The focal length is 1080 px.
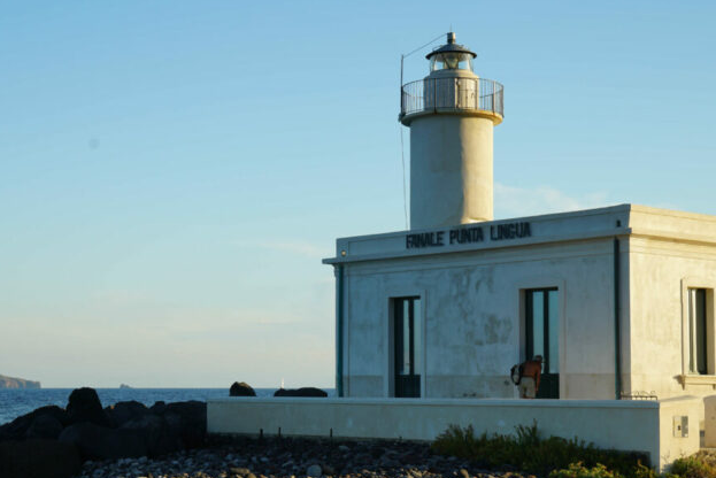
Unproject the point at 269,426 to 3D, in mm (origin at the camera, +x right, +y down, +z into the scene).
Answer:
(-1613, 3427, 19477)

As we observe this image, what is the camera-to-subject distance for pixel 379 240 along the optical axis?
75.9ft

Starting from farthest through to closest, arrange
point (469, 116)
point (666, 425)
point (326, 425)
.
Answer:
point (469, 116) > point (326, 425) > point (666, 425)

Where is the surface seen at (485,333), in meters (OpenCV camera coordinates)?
(2.48, 1.85, 20.94)

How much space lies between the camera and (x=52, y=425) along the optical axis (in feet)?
69.5

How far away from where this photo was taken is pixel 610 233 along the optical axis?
1898cm

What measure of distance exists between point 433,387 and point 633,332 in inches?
176

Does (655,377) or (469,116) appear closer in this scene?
(655,377)

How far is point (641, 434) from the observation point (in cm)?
1487

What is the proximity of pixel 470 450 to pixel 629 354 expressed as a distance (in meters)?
4.29

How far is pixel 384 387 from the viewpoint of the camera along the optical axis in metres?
22.7

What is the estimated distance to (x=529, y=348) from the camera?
20.5m

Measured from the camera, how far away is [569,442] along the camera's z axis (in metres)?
15.4

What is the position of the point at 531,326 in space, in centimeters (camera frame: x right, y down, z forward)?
(331, 168, 2059)

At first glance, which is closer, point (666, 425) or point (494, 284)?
point (666, 425)

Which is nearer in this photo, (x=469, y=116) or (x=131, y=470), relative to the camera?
(x=131, y=470)

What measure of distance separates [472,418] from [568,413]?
5.57 ft

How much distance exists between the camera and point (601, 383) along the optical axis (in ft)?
63.0

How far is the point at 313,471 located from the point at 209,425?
5328 millimetres

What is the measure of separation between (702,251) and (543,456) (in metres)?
6.88

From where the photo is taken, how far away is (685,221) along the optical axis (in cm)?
1998

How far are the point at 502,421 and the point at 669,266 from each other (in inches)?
205

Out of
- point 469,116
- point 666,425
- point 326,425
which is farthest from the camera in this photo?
point 469,116
